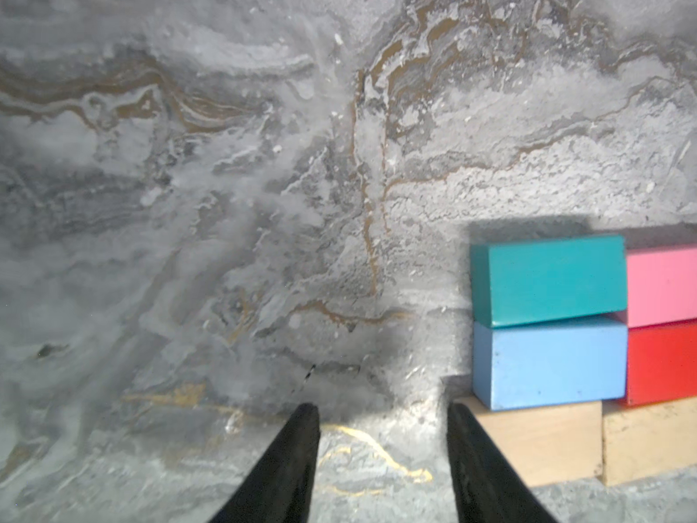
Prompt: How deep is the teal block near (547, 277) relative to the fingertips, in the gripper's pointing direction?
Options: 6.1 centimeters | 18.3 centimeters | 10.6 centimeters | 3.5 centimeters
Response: 3.5 centimeters

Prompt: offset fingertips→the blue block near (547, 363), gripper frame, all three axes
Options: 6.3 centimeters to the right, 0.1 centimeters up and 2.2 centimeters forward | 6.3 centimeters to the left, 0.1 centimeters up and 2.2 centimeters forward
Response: 6.3 centimeters to the right, 0.1 centimeters up and 2.2 centimeters forward

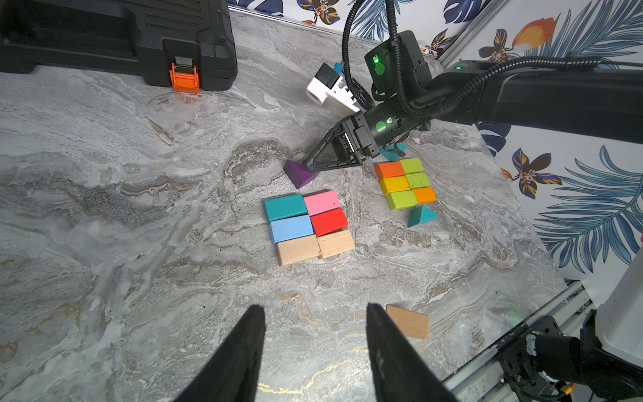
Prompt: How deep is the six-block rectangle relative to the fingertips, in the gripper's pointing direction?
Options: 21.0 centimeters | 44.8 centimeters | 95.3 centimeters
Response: 21.0 centimeters

